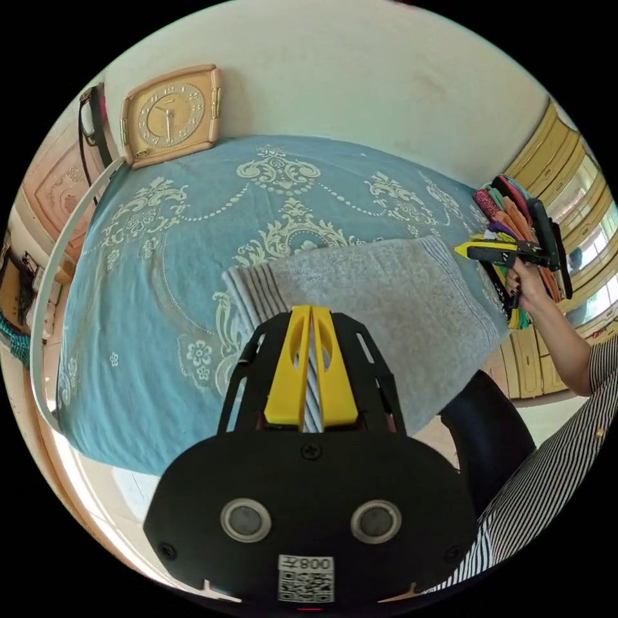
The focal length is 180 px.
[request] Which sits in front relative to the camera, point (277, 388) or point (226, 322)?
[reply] Point (277, 388) is closer.
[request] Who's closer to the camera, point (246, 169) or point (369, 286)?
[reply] Pretty sure it's point (369, 286).
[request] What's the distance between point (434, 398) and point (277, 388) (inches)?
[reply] My estimate is 8.5 inches.
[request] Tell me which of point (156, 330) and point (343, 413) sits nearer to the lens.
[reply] Point (343, 413) is nearer.
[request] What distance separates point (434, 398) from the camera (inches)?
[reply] Estimated at 7.1 inches.
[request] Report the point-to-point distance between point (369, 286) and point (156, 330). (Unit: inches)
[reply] I get 10.7 inches.
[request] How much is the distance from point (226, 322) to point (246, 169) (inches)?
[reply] Estimated: 13.4 inches.
